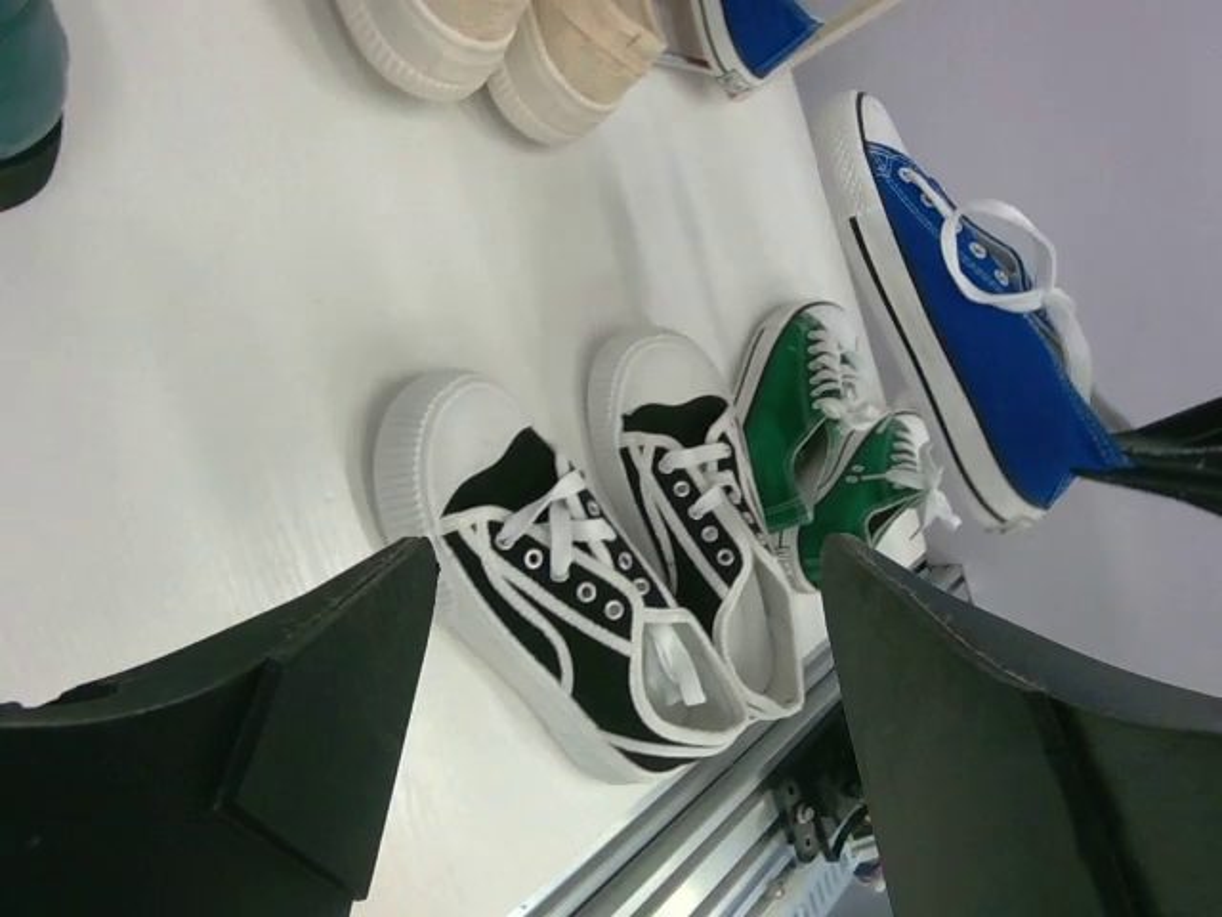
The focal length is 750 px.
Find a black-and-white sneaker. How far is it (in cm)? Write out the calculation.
Pixel: (545, 591)
Opposite edges: (469, 643), (616, 527)
Size in the image = √((616 − 469)² + (643 − 527)²) = 187 px
Real size ≈ 9.0 cm
Depth = focal length × real size / size in the image = 750 × 9.0 / 187 = 36.1 cm
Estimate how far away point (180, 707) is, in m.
0.07
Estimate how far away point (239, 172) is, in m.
0.33
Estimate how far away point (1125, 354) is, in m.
0.67
